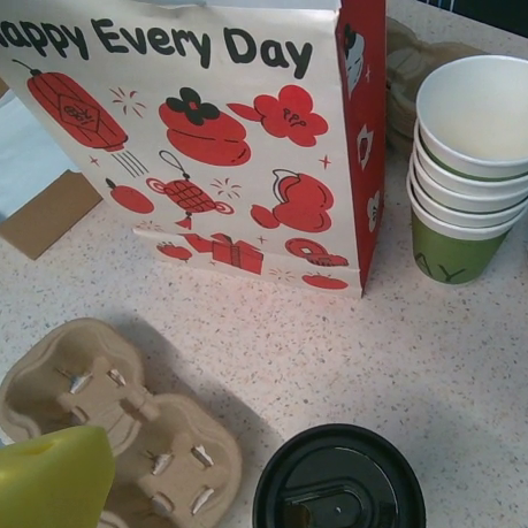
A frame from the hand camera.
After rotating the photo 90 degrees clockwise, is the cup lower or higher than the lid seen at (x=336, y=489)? lower
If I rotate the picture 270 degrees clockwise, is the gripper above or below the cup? below
